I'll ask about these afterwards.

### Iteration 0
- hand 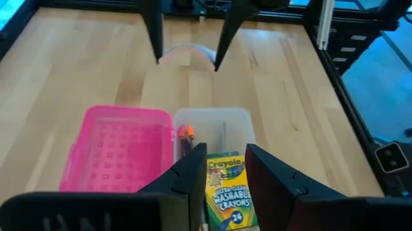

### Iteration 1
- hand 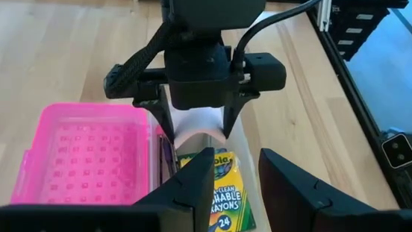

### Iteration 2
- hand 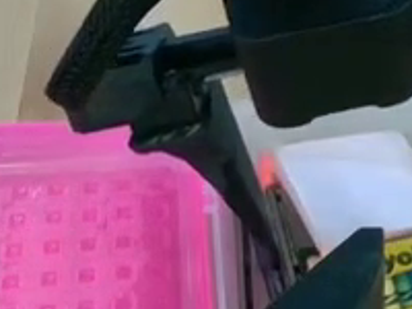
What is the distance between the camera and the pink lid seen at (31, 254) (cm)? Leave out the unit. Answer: 37.4
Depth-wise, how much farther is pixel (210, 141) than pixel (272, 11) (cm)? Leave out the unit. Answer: 7.6
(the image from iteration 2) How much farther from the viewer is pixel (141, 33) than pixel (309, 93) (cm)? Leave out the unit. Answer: 7.3
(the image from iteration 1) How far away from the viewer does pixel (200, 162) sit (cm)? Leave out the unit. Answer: 8.8
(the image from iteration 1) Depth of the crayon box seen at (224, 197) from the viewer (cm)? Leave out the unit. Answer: 28.6
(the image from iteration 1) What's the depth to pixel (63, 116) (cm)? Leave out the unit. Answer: 34.6
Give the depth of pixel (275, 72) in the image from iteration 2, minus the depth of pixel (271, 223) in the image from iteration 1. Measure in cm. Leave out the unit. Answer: 9.1
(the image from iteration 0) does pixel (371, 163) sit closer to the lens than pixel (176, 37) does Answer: yes
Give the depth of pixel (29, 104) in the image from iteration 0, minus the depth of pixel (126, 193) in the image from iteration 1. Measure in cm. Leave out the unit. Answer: 5.9
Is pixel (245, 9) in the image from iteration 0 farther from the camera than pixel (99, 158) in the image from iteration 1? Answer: no
